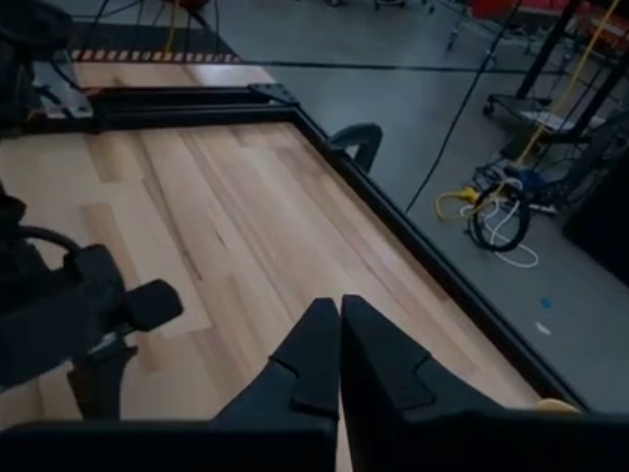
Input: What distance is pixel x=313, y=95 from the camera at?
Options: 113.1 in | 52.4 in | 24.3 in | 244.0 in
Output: 113.1 in
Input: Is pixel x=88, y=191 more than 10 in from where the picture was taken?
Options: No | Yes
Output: Yes
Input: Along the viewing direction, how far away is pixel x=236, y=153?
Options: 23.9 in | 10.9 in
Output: 23.9 in
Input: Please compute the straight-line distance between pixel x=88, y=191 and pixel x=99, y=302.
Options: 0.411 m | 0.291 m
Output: 0.291 m
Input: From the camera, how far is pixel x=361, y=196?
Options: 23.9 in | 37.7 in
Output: 23.9 in
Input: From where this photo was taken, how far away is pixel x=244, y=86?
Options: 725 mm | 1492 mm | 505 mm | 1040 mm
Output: 725 mm
